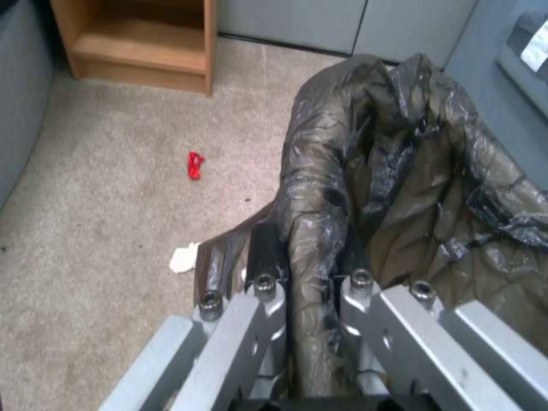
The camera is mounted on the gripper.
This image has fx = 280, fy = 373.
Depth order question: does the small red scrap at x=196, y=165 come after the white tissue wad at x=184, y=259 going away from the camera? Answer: yep
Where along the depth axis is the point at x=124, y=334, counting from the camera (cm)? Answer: About 52.2 cm from the camera.
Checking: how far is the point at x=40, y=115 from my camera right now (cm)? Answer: The point at x=40, y=115 sits about 70.0 cm away.
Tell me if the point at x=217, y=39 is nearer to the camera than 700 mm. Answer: nope
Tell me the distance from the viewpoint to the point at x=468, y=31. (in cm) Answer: Roughly 108.2 cm from the viewpoint.
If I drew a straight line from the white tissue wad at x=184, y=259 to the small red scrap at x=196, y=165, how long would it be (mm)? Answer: approx 225 mm
